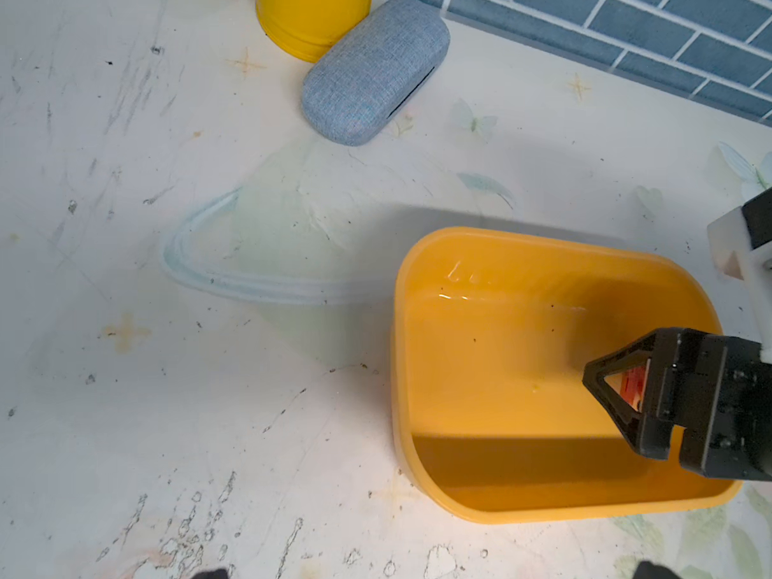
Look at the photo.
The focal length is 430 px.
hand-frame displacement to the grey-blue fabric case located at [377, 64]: 4.1 centimetres to the left, then 10.9 centimetres up, then 31.5 centimetres forward.
